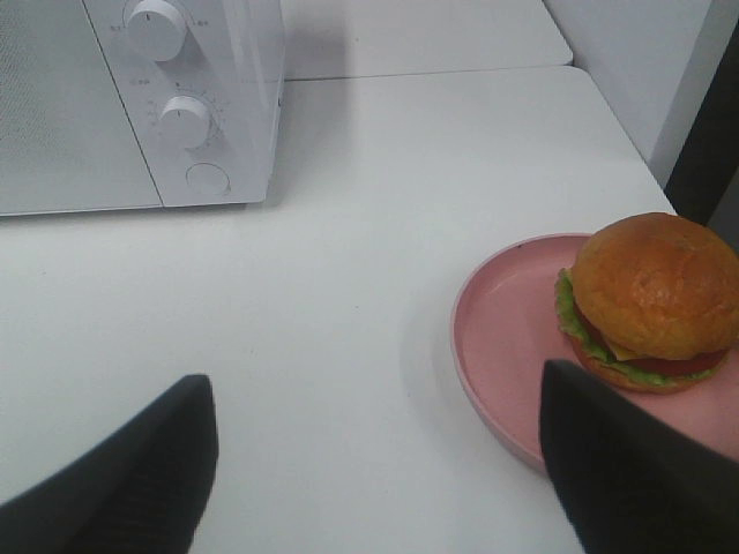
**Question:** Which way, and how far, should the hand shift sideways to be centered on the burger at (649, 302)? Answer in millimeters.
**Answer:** Right 154 millimeters.

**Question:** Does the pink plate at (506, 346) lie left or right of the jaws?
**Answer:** Right.

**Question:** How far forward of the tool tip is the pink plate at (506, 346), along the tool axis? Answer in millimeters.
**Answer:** 255 millimeters.

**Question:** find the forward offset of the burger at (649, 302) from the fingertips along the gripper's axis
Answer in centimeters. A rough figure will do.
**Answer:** 18 centimeters.

